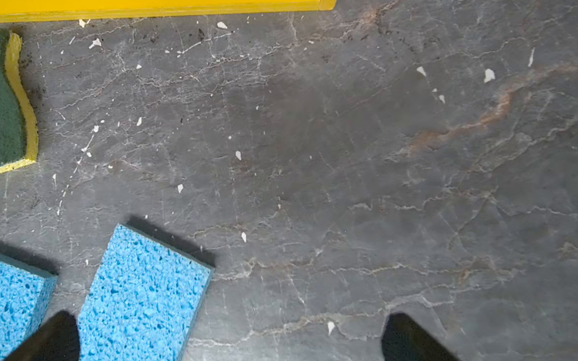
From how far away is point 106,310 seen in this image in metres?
0.219

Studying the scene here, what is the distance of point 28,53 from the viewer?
0.246 metres

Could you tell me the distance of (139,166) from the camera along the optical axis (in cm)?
24.4

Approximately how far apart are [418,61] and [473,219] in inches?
4.48

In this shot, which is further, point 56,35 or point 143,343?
point 56,35

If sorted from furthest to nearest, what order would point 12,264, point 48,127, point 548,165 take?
point 548,165, point 48,127, point 12,264

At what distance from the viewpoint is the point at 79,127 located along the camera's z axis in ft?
0.799

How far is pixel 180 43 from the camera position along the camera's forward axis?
0.255 m

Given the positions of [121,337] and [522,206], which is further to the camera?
[522,206]

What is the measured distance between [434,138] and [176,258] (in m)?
0.203

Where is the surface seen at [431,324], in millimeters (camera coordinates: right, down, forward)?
(90, 86, 247)

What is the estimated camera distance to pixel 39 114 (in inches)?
9.53

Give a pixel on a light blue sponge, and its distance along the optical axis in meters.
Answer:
(139, 313), 0.220 meters

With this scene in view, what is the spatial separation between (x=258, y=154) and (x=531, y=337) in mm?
207

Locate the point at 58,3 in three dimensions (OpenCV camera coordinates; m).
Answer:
(-0.197, -0.141, 0.240)

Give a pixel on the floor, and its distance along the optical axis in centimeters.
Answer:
(444, 176), 25.8 centimeters

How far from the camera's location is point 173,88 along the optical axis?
252 mm

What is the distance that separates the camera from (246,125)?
25.3 cm

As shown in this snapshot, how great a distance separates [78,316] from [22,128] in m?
0.136
